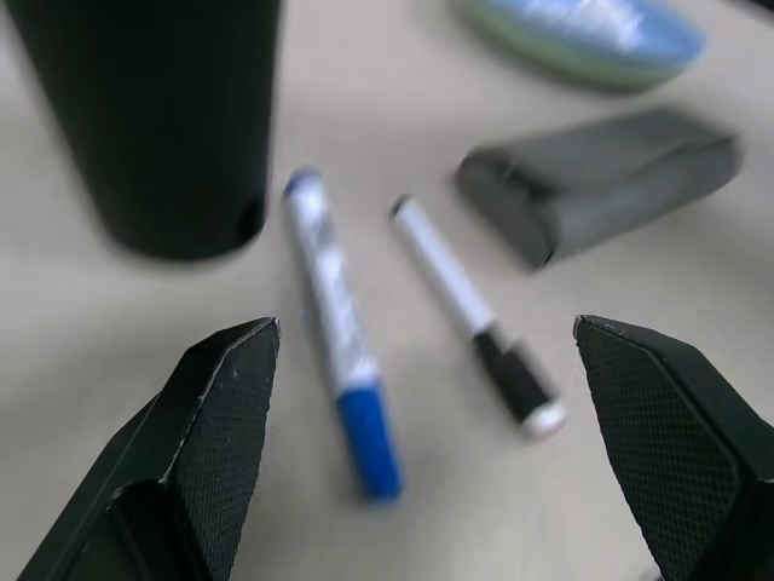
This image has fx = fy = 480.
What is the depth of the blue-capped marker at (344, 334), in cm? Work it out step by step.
Real span ≈ 1.2 cm
Edge pixels: (323, 340), (362, 330)
Span in the image = √((362 − 323)² + (340 − 330)²) = 40 px
Depth = focal length × real span / span in the image = 480 × 1.2 / 40 = 14.4 cm
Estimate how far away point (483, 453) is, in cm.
14.0
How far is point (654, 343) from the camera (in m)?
0.078
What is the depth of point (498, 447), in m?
0.142
